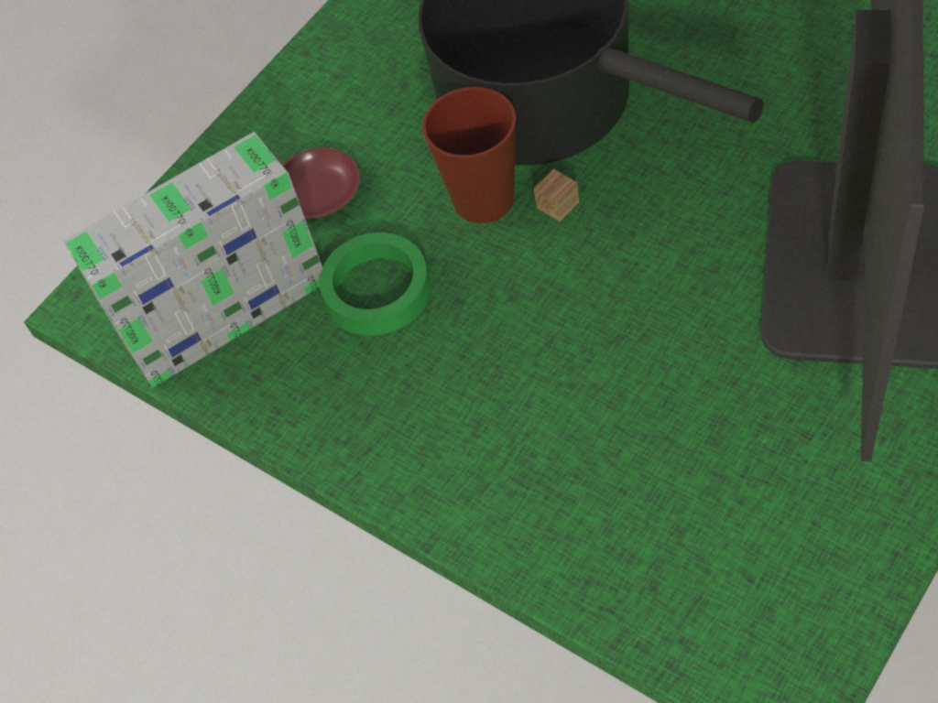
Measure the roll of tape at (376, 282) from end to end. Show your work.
True size ≈ 9.8 cm
Edge pixels: (324, 300), (426, 266)
Apparent size = sqrt((426 - 324)^2 + (300 - 266)^2) = 108 px
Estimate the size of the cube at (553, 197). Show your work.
True size ≈ 4.0 cm
Edge pixels: (542, 210), (570, 179)
Apparent size = sqrt((570 - 542)^2 + (210 - 179)^2) = 42 px
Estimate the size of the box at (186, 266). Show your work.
True size ≈ 19.0 cm
Edge pixels: (107, 314), (297, 200)
Apparent size = sqrt((297 - 107)^2 + (314 - 200)^2) = 222 px
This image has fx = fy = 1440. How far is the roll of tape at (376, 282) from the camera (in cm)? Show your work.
Distance = focal length * true size / apparent size = 1440 * 9.8 / 108 = 130.7 cm
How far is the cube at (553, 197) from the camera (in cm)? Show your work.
Distance = focal length * true size / apparent size = 1440 * 4.0 / 42 = 137.1 cm
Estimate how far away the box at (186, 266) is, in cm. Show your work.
Distance = focal length * true size / apparent size = 1440 * 19.0 / 222 = 123.2 cm
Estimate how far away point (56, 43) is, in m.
2.752
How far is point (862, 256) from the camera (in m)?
1.289
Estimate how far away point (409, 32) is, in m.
1.535
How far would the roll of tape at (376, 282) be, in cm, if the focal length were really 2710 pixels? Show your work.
Distance = focal length * true size / apparent size = 2710 * 9.8 / 108 = 245.9 cm
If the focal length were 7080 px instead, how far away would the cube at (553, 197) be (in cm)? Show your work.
Distance = focal length * true size / apparent size = 7080 * 4.0 / 42 = 674.3 cm
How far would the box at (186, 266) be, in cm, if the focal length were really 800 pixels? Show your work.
Distance = focal length * true size / apparent size = 800 * 19.0 / 222 = 68.5 cm
